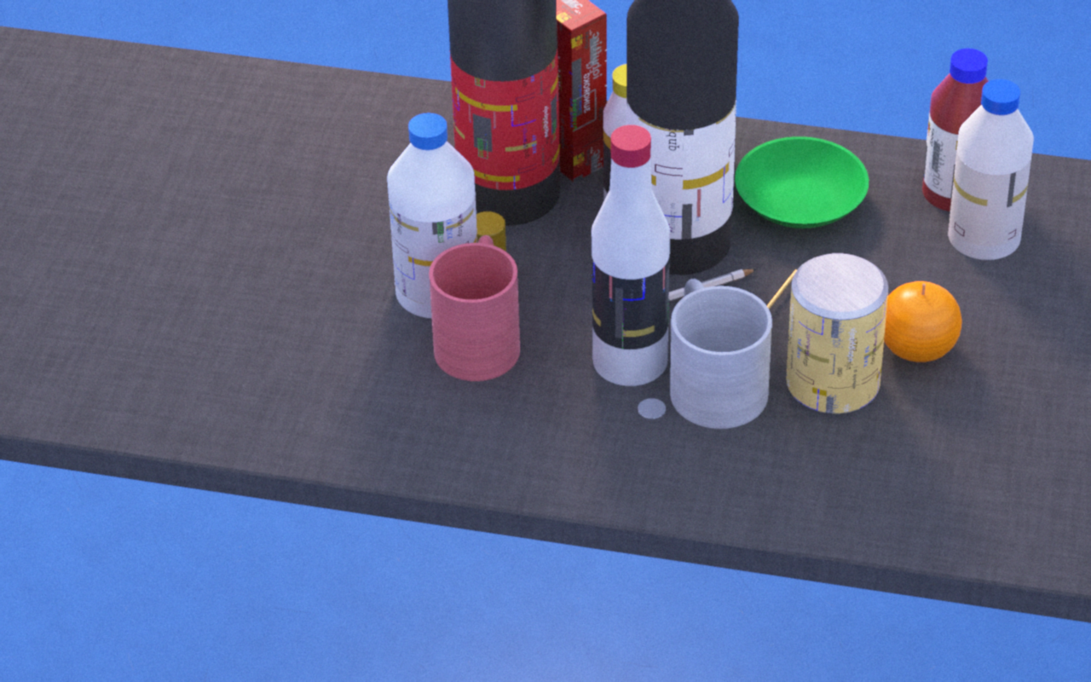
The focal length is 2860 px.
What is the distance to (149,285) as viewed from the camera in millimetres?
2371

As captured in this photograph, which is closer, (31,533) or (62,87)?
(62,87)

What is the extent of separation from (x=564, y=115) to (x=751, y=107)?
1100mm

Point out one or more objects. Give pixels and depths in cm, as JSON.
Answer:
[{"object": "coin", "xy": [651, 408], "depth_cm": 225.3}, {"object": "bottle", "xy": [630, 268], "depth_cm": 218.8}]

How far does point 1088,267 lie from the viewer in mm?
2366

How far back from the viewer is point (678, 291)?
234.3 cm

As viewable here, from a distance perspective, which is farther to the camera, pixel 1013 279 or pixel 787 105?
pixel 787 105

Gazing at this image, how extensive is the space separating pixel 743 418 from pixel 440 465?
0.24 meters

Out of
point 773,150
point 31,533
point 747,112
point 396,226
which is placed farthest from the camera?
point 747,112

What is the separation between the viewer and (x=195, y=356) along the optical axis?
7.574 feet

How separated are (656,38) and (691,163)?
0.12 metres

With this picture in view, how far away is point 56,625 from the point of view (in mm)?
2907

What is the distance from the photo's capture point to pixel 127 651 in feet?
9.45

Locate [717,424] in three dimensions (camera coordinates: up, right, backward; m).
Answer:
(-0.065, 0.134, -2.236)

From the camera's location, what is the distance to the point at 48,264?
2.39m

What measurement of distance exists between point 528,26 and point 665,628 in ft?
2.71

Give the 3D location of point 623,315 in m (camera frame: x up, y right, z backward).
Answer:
(0.020, 0.061, -2.223)

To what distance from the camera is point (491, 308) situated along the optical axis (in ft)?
7.32
